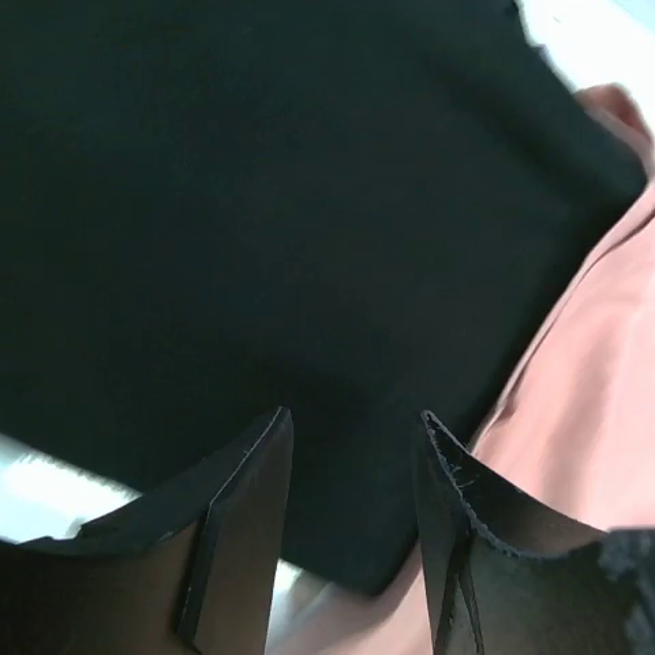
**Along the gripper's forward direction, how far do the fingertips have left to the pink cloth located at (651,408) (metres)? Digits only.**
0.063

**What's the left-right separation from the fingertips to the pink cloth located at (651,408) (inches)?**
right: 5.6

